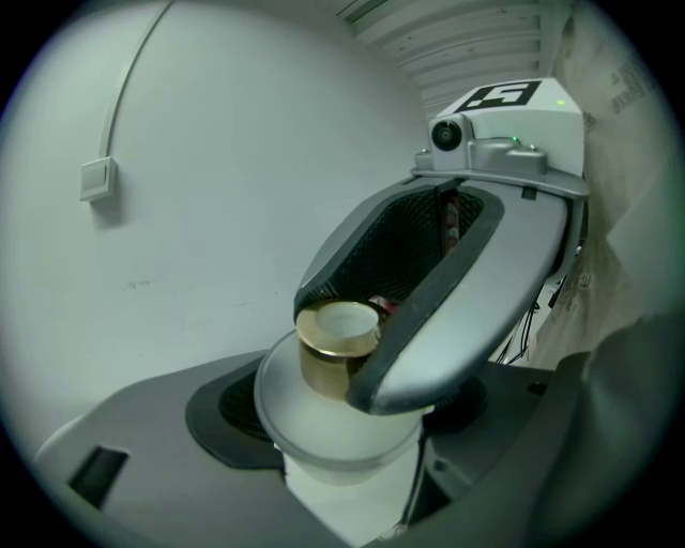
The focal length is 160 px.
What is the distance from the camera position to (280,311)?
1.719 ft

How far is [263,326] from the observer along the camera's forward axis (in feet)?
1.606

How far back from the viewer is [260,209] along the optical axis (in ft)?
1.376

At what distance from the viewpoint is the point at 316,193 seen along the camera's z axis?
1.745ft

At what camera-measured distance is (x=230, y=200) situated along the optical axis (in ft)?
1.176

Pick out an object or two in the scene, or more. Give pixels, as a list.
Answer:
- switch [97, 179]

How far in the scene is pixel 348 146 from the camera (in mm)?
581

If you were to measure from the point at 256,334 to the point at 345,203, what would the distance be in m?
0.588

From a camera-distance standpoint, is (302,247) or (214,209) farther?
(302,247)

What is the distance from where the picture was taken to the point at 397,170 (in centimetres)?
85.8

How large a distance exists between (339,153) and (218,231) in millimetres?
525

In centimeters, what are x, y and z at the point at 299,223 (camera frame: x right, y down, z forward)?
(-14.3, -16.4, 51.2)

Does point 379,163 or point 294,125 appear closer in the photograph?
point 294,125

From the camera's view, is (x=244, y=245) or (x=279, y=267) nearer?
(x=244, y=245)

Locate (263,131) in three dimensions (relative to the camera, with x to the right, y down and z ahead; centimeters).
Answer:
(-23.3, -42.2, 36.0)

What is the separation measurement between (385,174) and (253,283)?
826 millimetres

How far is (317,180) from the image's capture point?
1.716ft

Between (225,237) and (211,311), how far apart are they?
0.694 ft
